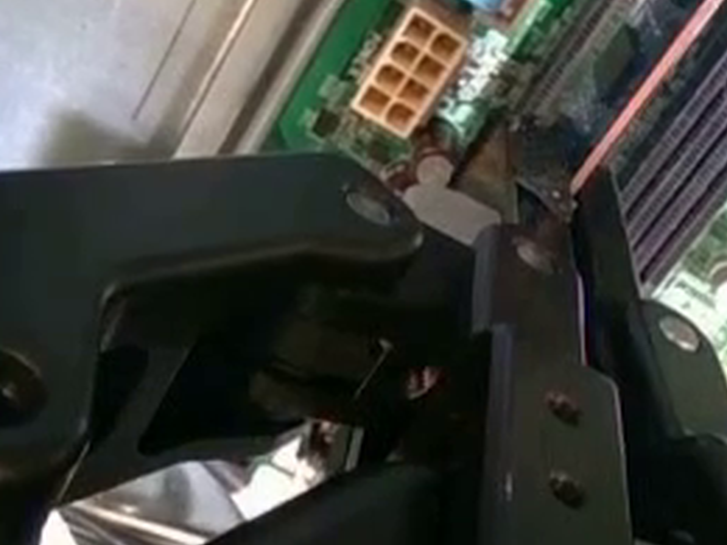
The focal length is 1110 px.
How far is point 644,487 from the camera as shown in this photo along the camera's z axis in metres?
0.104

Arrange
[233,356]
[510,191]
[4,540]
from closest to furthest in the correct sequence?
[4,540]
[233,356]
[510,191]

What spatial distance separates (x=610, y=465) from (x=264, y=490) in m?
0.132

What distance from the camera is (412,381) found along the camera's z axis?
11.4 cm

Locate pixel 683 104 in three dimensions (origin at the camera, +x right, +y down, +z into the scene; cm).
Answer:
(4.9, -2.6, 16.6)

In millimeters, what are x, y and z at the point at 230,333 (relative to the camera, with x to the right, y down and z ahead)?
(-12, 6, 105)

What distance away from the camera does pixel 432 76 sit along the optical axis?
16.3 centimetres

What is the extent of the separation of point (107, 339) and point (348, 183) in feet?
0.121

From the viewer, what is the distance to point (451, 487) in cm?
8.9

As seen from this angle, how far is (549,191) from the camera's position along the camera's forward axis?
0.148 metres

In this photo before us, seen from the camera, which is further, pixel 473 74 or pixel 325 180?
pixel 473 74

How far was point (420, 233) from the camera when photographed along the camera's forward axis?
0.116m

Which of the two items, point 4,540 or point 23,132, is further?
point 23,132

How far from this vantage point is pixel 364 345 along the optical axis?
4.39 inches

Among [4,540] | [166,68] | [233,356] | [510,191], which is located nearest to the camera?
[4,540]

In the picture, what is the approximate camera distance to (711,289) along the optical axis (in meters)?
0.185

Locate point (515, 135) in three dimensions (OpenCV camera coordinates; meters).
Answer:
(0.023, -0.020, 0.162)

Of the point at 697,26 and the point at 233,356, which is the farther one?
the point at 697,26

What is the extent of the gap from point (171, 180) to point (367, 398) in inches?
1.16

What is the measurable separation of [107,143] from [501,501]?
5.54 inches

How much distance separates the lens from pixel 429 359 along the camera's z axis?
11.4 cm

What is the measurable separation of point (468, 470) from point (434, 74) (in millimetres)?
88

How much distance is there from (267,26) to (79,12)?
3.3 centimetres
